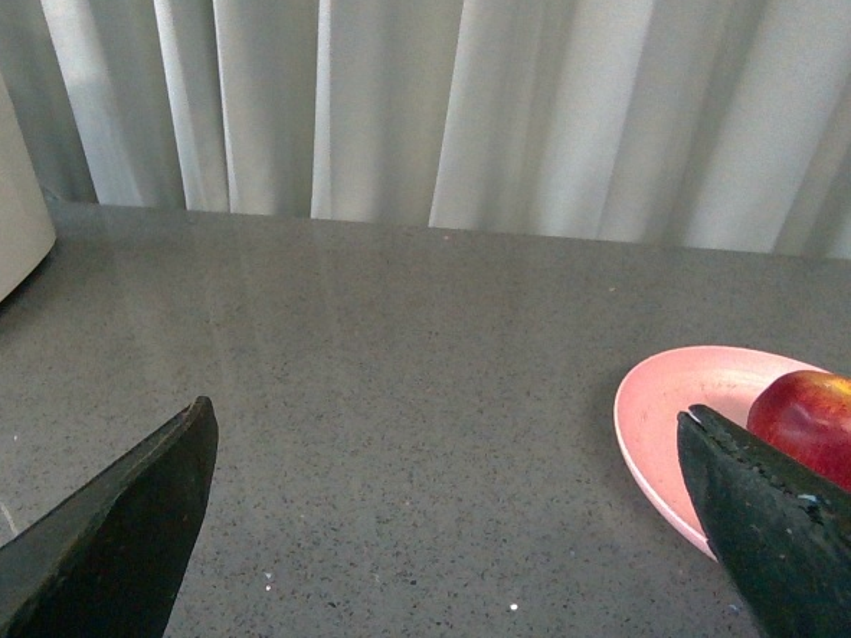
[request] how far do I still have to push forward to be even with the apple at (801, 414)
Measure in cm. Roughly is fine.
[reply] I'd say 20cm.
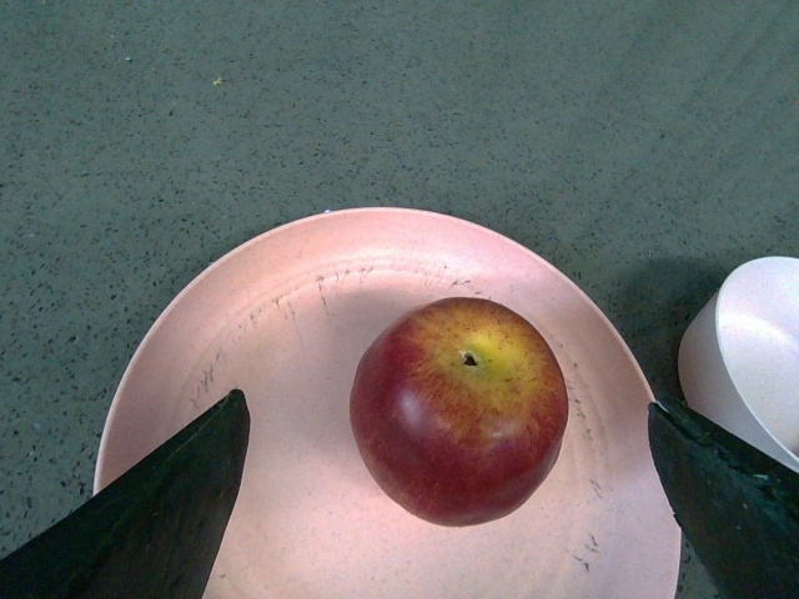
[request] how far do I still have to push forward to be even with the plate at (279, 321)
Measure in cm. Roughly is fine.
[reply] I'd say 12cm.
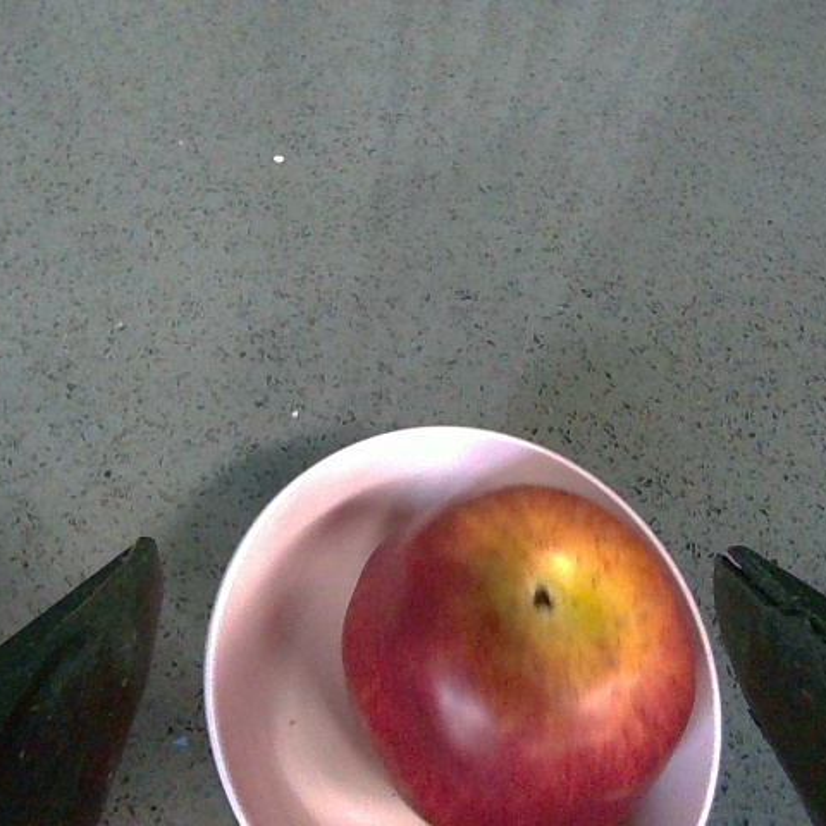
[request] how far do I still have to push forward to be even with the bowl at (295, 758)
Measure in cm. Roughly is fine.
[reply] I'd say 3cm.
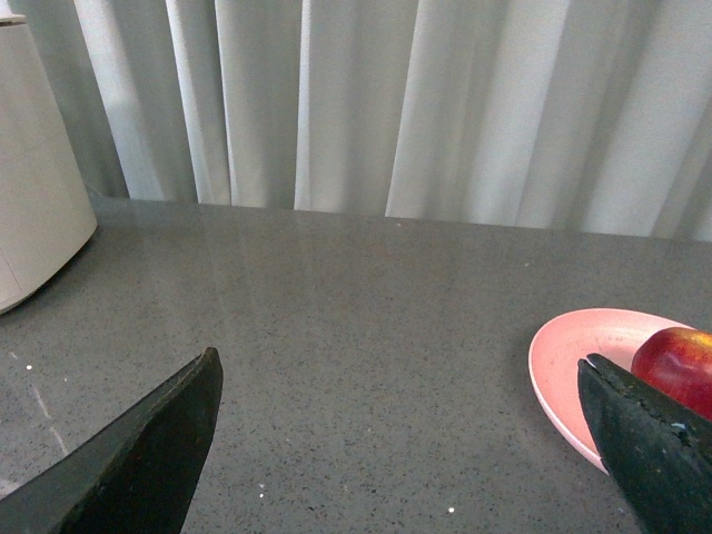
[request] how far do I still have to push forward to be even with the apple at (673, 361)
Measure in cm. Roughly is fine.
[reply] I'd say 20cm.
